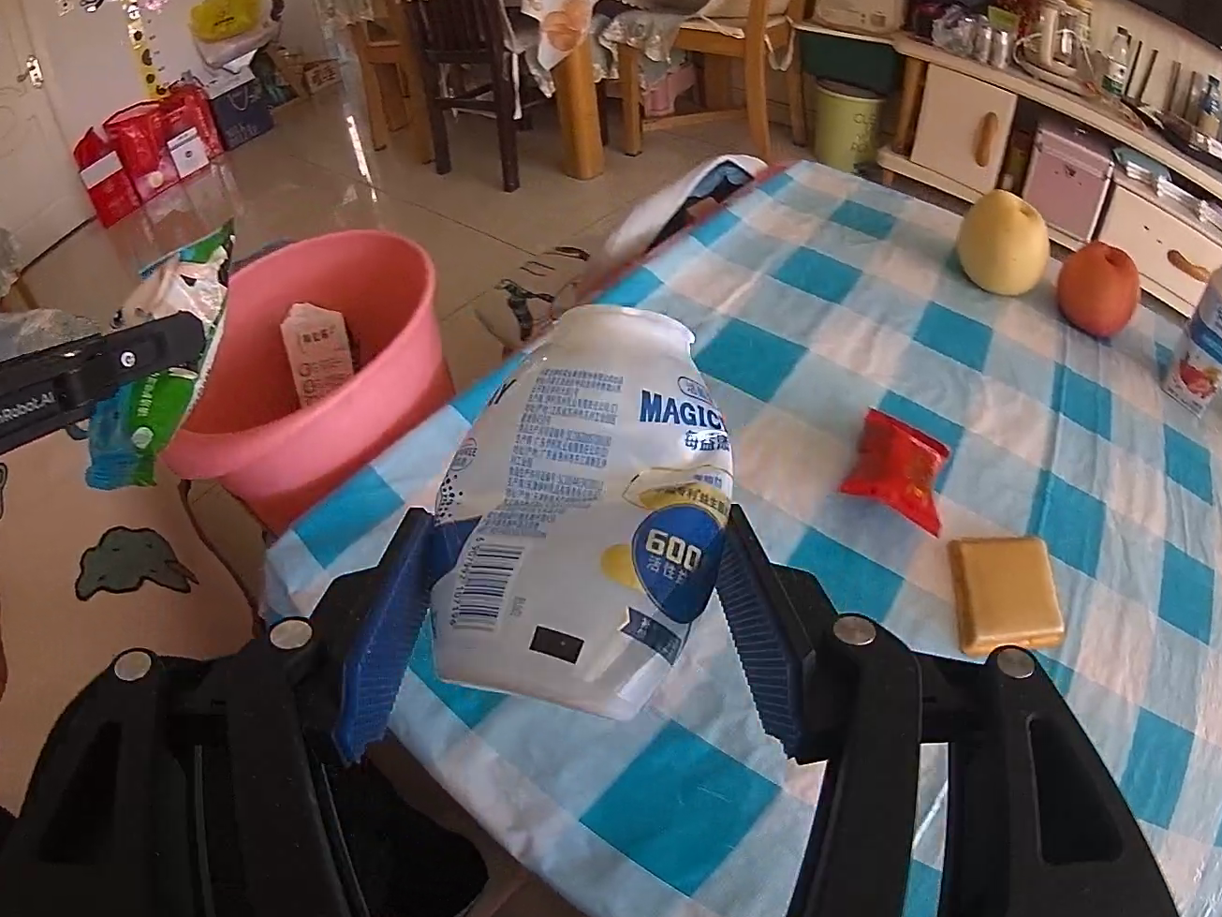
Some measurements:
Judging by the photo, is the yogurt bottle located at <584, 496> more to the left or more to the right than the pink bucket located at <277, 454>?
right
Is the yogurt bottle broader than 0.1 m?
no
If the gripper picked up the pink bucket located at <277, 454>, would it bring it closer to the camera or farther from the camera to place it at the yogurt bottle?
closer
